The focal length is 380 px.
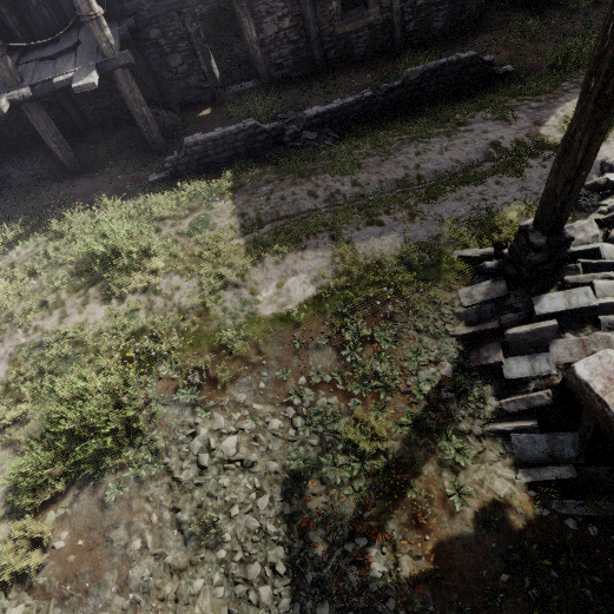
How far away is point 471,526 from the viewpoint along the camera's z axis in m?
4.62

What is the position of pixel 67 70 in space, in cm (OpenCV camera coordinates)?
(-542, -536, 844)

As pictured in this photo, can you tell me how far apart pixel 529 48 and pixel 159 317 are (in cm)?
1222

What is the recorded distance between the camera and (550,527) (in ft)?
14.8

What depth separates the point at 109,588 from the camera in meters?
4.72

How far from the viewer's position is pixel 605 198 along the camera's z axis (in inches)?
277

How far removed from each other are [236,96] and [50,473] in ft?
35.2

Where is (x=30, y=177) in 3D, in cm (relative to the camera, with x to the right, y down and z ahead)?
(-772, -361, 1038)

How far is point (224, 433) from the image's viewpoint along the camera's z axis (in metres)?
5.66

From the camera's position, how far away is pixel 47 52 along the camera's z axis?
9.01 meters

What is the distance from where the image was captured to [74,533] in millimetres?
5130

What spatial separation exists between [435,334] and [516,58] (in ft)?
29.8

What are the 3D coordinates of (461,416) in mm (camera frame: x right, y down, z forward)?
(2159, 1535, 5323)

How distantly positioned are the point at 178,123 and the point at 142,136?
1190 mm

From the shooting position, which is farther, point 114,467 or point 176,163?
point 176,163

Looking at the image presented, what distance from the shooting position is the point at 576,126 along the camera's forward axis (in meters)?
4.14

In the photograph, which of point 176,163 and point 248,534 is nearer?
point 248,534

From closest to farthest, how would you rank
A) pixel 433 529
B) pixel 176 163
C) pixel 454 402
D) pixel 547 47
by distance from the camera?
pixel 433 529 → pixel 454 402 → pixel 176 163 → pixel 547 47

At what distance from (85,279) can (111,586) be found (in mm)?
5488

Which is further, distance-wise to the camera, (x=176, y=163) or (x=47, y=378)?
(x=176, y=163)

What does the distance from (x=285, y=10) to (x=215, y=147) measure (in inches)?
184

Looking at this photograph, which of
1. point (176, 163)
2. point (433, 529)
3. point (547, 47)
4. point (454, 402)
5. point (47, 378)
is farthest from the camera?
point (547, 47)

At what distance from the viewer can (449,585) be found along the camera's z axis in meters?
4.34
